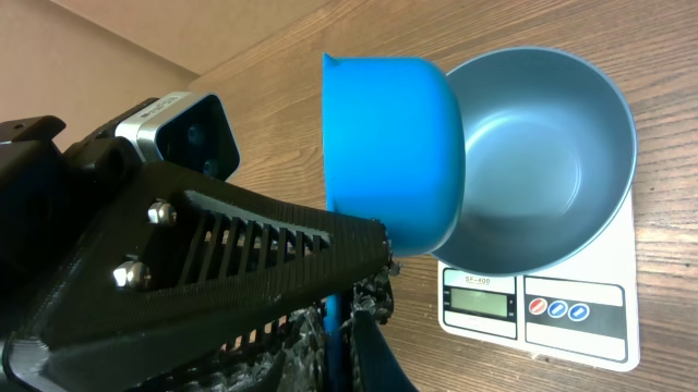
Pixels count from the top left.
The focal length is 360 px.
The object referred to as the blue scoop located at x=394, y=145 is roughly 6.7 centimetres long.
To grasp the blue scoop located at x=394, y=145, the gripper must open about 4.5 centimetres.
